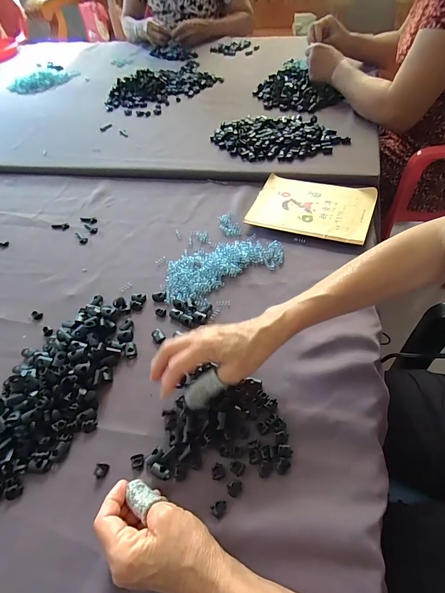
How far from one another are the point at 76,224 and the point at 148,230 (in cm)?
15.2

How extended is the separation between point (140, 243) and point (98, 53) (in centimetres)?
119.9

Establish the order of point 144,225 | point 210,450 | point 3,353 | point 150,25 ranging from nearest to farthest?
point 210,450 → point 3,353 → point 144,225 → point 150,25

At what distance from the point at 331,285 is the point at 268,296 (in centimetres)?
14.6

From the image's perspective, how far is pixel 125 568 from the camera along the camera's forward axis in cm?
25.3

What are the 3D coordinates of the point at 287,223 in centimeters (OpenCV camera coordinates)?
(12.0, -12.3, 55.5)

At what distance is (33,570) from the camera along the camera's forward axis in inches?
12.85

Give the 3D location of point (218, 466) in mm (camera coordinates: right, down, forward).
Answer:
(-1, 182, 337)

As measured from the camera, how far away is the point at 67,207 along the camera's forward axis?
0.729 m

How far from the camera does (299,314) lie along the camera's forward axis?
334mm

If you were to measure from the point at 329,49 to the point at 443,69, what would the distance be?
331mm

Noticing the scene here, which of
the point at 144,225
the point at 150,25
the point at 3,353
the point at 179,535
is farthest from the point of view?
the point at 150,25

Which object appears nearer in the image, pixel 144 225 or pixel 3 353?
pixel 3 353

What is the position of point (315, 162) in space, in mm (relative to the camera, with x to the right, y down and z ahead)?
(199, -271, 650)

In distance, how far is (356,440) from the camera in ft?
1.060

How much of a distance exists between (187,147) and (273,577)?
0.804 meters

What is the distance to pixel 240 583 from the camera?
0.247 m

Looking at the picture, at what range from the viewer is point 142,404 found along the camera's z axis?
1.338ft

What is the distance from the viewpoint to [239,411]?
0.366m

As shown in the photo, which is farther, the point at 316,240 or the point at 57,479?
the point at 316,240

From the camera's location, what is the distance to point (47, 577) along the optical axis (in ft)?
1.048

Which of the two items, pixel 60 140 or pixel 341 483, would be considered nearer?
pixel 341 483

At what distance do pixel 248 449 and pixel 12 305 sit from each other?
1.459 feet
